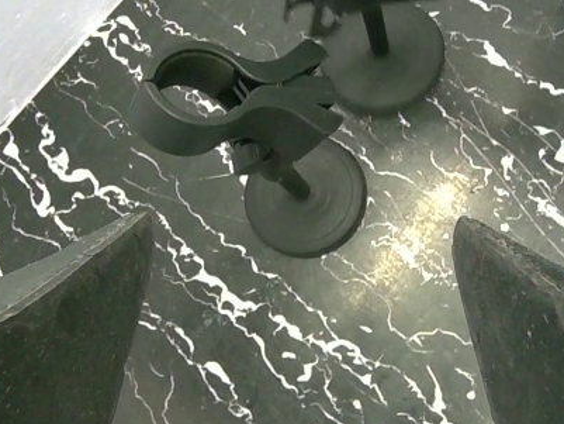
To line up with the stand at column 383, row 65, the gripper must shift right.
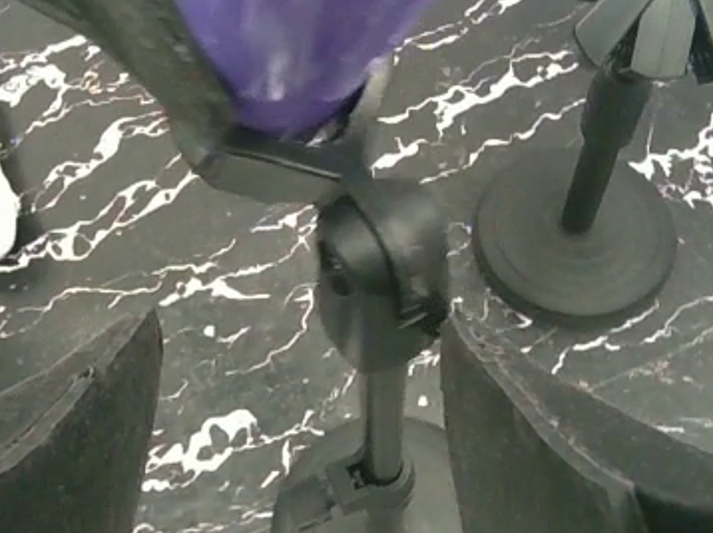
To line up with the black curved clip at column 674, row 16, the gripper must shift right.
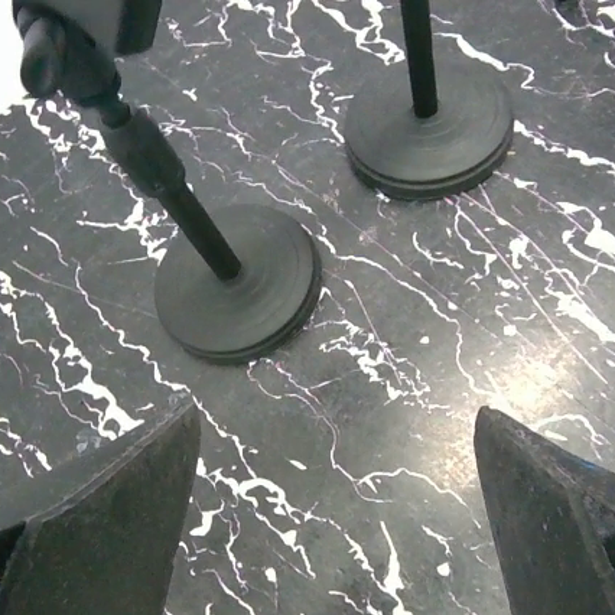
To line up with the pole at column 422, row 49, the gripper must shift right.
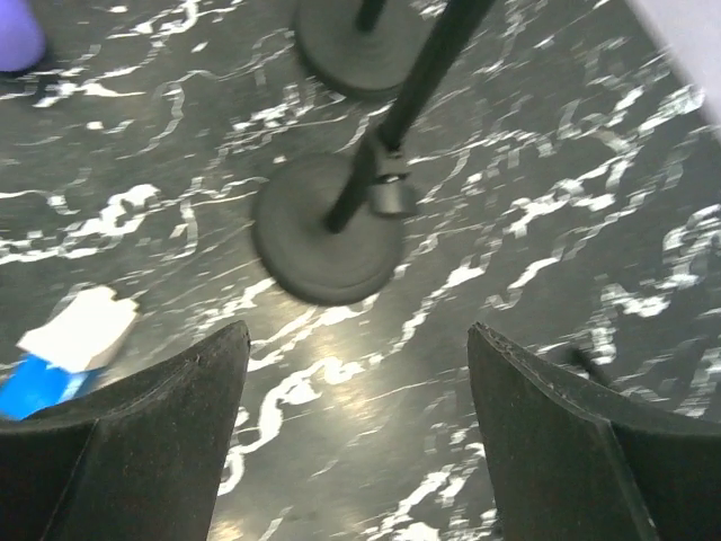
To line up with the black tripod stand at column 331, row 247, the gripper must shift left.
